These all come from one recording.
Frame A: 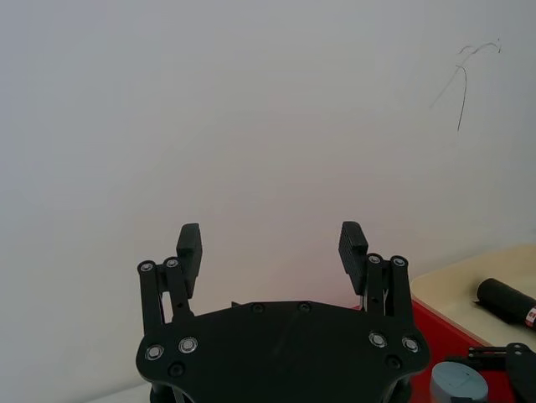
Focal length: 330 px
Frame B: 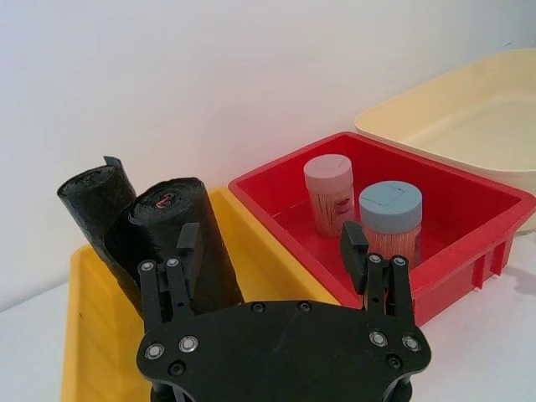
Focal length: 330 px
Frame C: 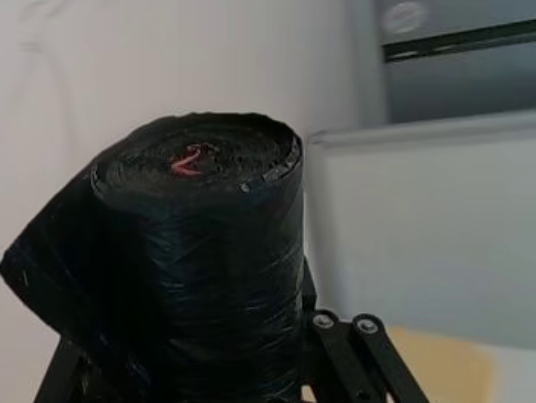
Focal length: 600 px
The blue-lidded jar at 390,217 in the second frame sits 25.0cm from the camera.
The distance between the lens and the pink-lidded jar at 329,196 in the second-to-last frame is 32.9cm.
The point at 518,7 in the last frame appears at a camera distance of 100.3cm.
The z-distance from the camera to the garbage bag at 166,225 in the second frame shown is 17.6cm.
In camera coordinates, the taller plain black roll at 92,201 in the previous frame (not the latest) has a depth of 23.8cm.
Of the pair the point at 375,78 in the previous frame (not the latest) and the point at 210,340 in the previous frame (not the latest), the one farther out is the point at 375,78 in the previous frame (not the latest).
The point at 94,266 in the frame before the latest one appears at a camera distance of 35.9cm.
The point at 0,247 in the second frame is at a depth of 36.7cm.
